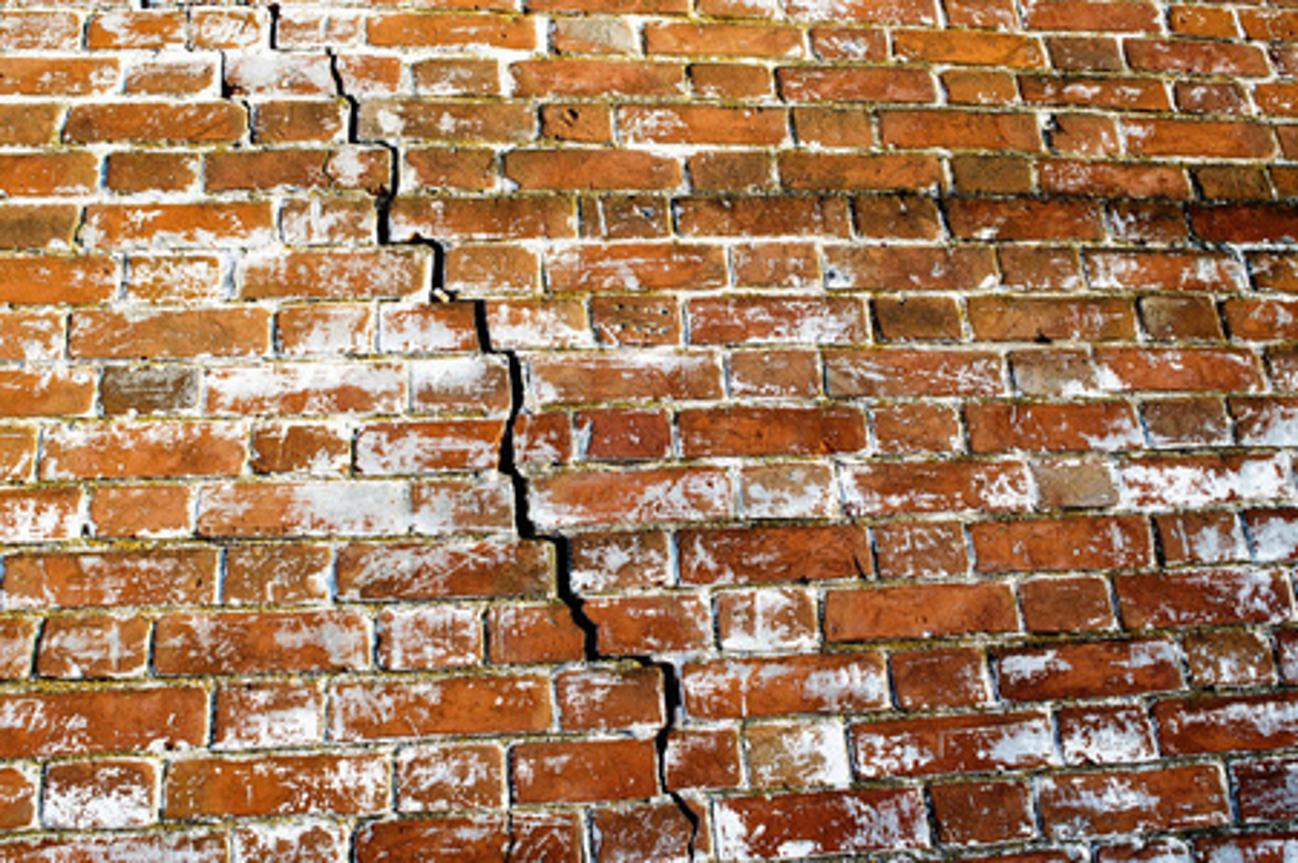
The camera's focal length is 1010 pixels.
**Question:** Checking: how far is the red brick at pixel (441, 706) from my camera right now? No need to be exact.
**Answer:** I'd say 100cm.

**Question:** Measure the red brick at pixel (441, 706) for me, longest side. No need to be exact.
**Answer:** I'd guess 22cm.

